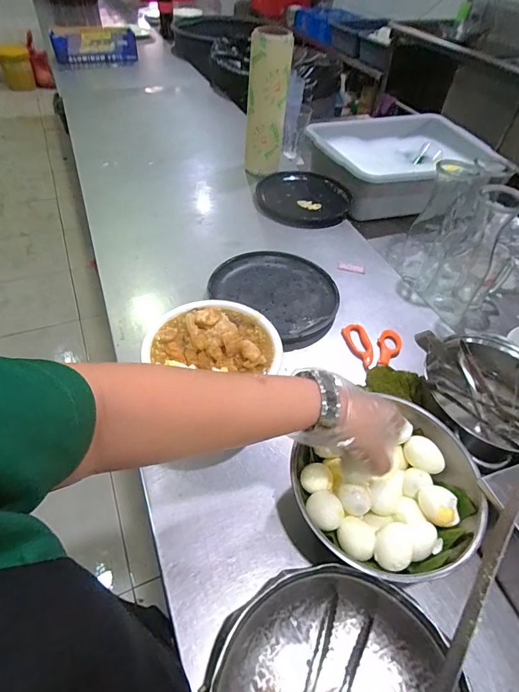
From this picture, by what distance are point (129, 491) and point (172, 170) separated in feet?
3.45

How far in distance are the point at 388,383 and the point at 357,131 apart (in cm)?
108.0

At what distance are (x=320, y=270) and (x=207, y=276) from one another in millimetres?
235

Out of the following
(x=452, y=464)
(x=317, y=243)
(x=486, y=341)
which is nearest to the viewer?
(x=452, y=464)

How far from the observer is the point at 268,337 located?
0.62 m

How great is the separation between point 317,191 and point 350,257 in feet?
0.93

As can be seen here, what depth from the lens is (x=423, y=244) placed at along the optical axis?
3.322 ft

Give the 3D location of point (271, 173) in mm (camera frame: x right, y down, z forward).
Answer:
(37, -510, 1164)

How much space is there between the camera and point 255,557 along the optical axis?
0.47 m

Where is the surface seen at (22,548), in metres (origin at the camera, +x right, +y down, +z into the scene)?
(-0.143, 0.122, 0.237)

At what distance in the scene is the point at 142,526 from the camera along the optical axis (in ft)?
4.42

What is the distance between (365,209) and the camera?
1.14 m

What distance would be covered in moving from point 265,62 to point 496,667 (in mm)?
1177

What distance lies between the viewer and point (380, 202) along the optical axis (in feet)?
3.67

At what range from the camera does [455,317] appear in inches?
34.43

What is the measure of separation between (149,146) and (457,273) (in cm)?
96.9

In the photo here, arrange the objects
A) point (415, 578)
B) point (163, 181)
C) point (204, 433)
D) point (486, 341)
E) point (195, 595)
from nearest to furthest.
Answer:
point (204, 433) → point (415, 578) → point (195, 595) → point (486, 341) → point (163, 181)

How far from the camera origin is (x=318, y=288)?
0.79m

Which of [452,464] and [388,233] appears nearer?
[452,464]

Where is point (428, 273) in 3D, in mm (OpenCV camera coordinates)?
(433, -184, 1004)

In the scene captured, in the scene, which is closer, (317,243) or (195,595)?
(195,595)

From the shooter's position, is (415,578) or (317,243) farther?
(317,243)

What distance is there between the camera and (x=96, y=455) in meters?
0.32
